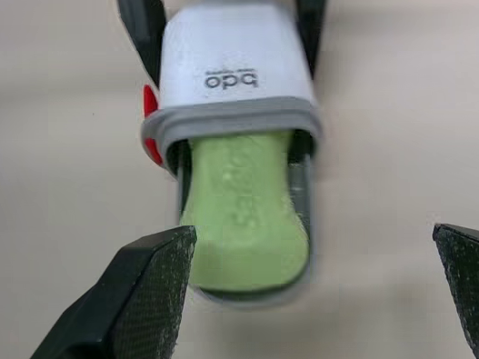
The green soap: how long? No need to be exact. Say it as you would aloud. Fifty-five millimetres.
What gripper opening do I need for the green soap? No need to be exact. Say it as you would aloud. Thirty-nine millimetres.
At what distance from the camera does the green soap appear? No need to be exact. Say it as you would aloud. One hundred sixteen millimetres.
